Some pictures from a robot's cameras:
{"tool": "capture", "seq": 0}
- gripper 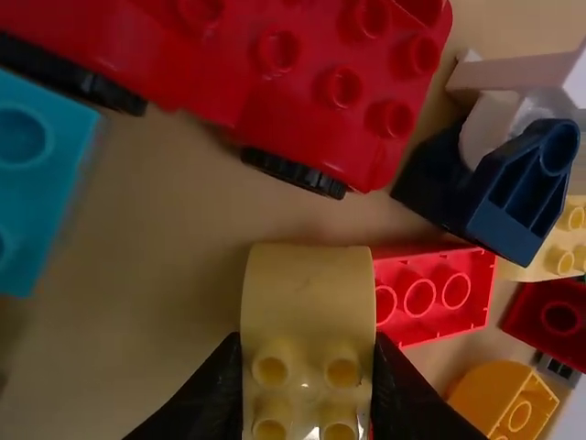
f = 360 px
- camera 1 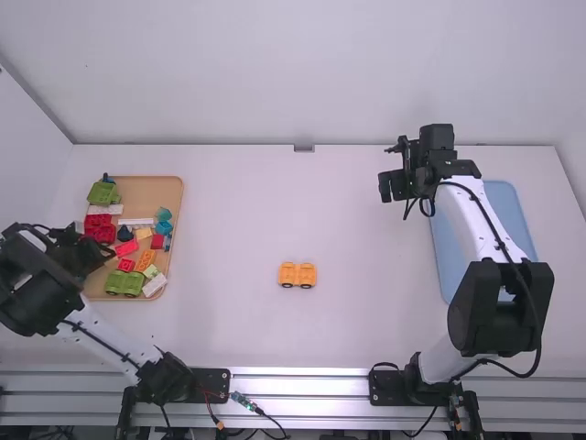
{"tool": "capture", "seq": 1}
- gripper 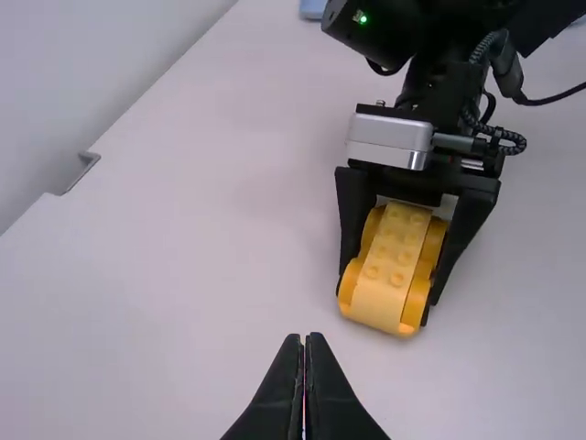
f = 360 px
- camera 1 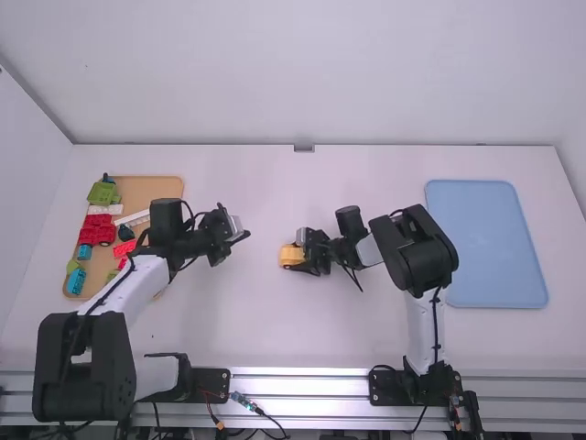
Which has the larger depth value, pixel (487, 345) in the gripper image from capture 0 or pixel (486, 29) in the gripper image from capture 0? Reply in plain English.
Pixel (487, 345) in the gripper image from capture 0, I'd say.

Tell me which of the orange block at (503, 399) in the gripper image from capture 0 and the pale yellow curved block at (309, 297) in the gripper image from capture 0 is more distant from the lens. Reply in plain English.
The orange block, I'd say.

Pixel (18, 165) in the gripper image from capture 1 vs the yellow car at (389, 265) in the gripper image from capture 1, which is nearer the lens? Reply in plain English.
The yellow car at (389, 265) in the gripper image from capture 1 is closest.

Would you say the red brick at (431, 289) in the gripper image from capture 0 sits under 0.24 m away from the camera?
Yes

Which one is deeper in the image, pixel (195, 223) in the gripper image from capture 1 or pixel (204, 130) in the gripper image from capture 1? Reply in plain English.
Looks like pixel (204, 130) in the gripper image from capture 1.

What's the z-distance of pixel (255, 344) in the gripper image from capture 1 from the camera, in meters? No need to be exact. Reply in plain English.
I'd say 0.26 m.

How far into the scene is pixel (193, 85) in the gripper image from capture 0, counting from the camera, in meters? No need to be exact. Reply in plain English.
Maybe 0.07 m.

